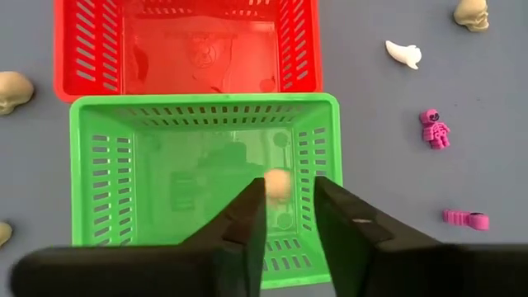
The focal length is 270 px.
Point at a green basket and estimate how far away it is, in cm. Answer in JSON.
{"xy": [100, 165], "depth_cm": 15.8}
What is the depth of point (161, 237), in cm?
20.0
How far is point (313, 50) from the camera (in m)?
0.169
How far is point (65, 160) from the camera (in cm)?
19.5
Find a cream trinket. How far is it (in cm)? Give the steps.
Location: (277, 185)
Edge pixels: (277, 168), (277, 203)
Span in pixels = 203 - 168 = 35 px
True span: about 2.7 cm
Depth = focal length * true span / span in pixels = 270 * 2.7 / 35 = 20.8 cm
